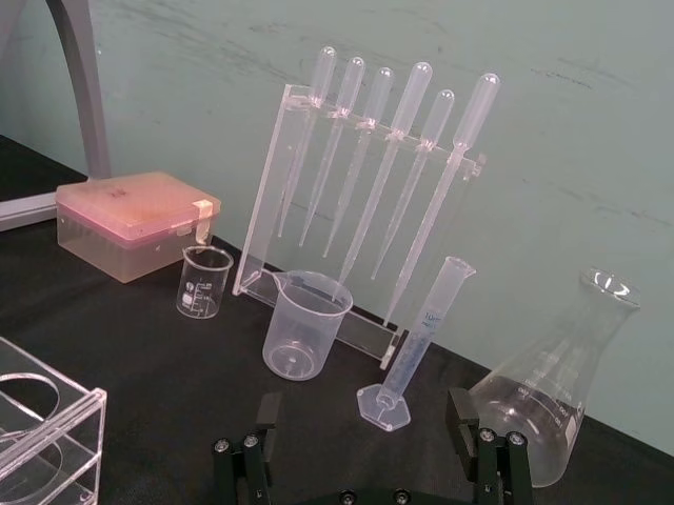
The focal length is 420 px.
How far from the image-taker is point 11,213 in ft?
1.160

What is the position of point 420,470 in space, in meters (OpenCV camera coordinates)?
(0.054, 0.143, 0.278)

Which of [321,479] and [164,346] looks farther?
[164,346]

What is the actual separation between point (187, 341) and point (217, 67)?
525 millimetres

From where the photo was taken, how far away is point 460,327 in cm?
68.1

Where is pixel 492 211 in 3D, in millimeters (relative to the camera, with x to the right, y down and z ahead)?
(221, -69, 605)

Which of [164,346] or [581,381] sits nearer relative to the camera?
[581,381]

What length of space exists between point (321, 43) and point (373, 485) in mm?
576

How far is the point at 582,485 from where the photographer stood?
0.317 m

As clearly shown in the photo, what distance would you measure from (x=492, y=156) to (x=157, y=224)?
0.450m

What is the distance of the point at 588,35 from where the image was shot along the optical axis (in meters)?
0.499

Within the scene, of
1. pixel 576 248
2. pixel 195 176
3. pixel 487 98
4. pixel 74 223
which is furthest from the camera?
pixel 195 176

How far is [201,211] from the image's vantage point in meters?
0.394

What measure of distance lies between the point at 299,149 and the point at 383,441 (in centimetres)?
23.9

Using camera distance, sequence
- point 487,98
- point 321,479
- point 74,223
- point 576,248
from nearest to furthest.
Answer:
point 321,479, point 487,98, point 74,223, point 576,248

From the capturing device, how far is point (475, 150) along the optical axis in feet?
1.929

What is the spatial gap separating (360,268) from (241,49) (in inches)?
15.46

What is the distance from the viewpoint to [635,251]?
563 millimetres

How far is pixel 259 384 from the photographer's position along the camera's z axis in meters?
0.298

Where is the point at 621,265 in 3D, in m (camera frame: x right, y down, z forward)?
(0.392, 0.009, 0.574)

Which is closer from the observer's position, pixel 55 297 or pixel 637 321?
pixel 55 297

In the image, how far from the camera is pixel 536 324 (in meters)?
0.639

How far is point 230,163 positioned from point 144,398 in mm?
532
